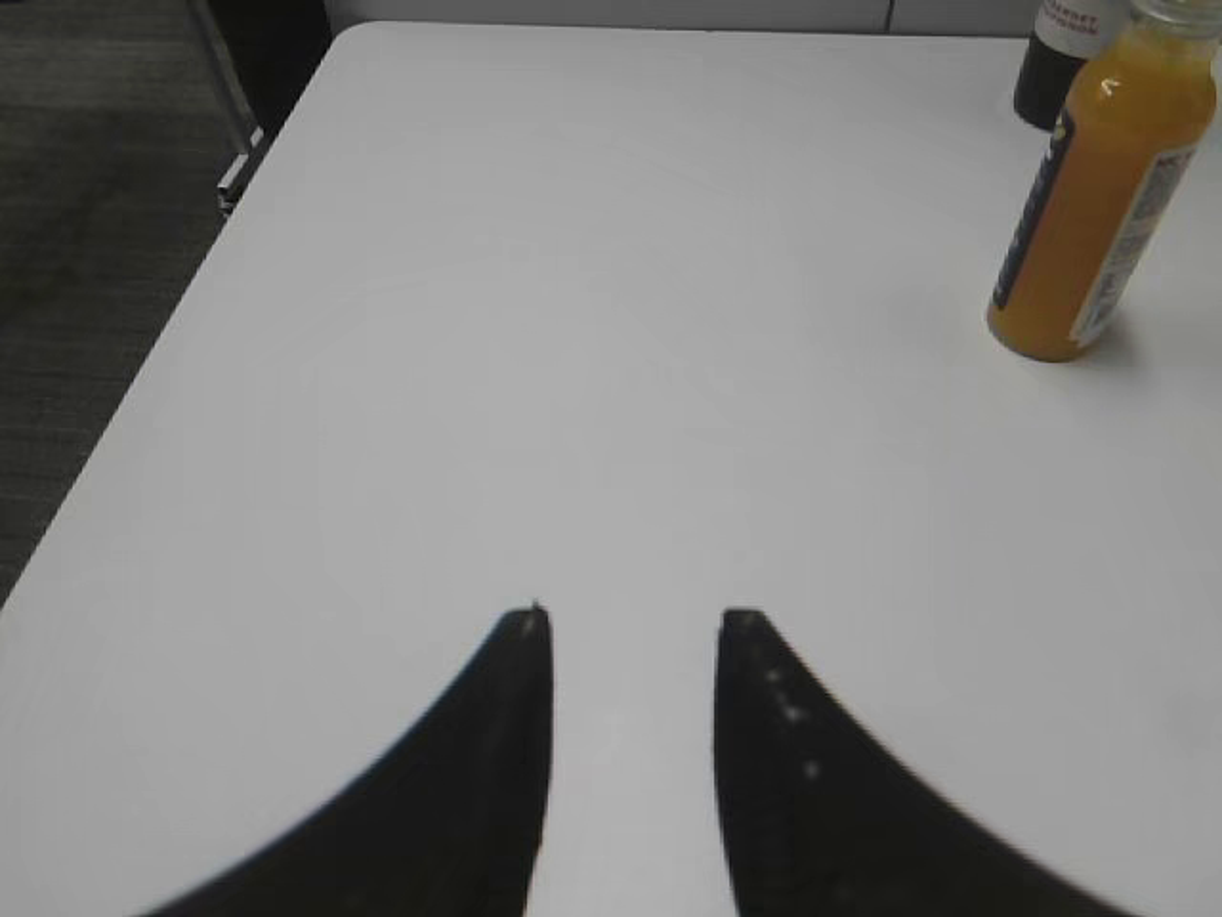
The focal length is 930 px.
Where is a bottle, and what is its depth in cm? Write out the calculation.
Pixel: (1138, 106)
Edges: (1051, 141), (1167, 200)
Size in pixels = √((1167 − 1051)² + (200 − 141)²) = 130 px
Physical size ≈ 5.2 cm
Distance = focal length × physical size ÷ size in pixels = 930 × 5.2 ÷ 130 = 37.2 cm
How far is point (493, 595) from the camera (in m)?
0.40
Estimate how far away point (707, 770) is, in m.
0.34
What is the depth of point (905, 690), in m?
0.36
